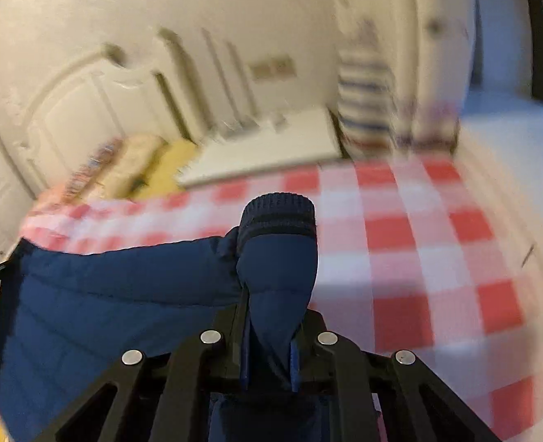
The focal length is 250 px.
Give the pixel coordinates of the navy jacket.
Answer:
(108, 296)

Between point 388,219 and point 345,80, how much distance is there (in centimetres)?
54.5

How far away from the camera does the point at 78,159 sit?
3.819 ft

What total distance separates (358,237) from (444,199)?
0.463 feet

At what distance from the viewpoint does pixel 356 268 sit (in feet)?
0.82

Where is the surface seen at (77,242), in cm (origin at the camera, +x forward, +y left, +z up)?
(43.9, 42.9, -4.6)

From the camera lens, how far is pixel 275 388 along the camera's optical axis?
0.08m

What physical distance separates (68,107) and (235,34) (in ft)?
3.14

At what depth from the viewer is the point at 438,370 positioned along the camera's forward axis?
15.2cm

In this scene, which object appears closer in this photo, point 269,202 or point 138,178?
point 269,202

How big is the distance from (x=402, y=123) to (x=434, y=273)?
0.24m

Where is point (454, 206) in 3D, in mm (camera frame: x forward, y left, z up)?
(268, -239, 20)

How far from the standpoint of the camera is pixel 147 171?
0.94 metres

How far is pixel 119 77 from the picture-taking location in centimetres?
84.3

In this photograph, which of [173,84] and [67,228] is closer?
[67,228]

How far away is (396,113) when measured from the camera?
13.33 inches

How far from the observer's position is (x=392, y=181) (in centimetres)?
32.8

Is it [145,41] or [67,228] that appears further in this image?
[145,41]
